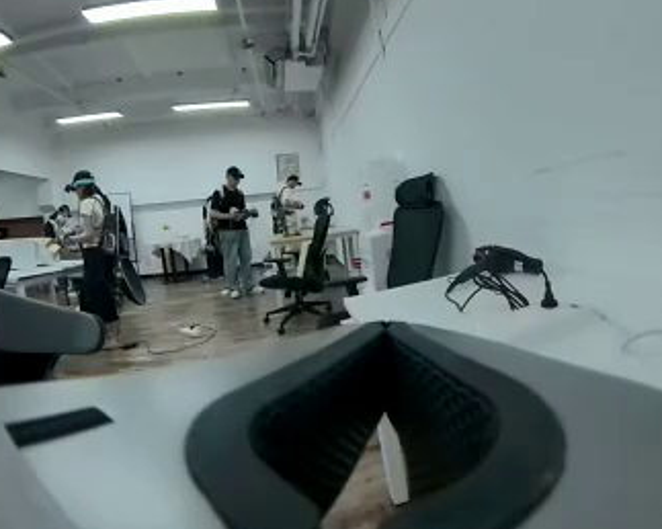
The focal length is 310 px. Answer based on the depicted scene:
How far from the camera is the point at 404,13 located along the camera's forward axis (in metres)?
1.37

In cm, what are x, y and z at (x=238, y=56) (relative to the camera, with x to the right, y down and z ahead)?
(-150.5, -295.0, 392.9)

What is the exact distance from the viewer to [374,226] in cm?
199.4

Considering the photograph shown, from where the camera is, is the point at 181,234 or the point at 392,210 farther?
the point at 181,234

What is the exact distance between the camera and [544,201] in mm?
786

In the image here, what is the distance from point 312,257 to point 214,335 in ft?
4.02

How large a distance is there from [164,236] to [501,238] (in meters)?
5.92

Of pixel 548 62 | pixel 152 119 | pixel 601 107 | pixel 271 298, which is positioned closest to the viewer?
pixel 601 107

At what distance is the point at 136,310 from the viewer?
13.354ft

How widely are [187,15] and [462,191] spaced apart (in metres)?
3.77

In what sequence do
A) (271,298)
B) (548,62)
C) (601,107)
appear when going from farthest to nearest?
(271,298) → (548,62) → (601,107)

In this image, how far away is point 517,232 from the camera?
95.0cm

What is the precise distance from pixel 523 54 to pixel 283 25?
3615mm

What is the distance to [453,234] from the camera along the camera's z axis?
140.9cm

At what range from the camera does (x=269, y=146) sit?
17.035 feet

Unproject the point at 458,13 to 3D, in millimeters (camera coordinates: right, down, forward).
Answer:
(494, -1011, 918)

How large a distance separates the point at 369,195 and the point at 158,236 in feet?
16.63

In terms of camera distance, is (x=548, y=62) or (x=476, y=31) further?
(x=476, y=31)

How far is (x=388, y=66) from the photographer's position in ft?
5.86

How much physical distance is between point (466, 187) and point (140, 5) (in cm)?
295.1

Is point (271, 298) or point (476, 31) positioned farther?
point (271, 298)

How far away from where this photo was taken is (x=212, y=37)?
3.37m

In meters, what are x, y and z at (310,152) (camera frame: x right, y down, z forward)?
(-0.402, -1.911, 5.212)
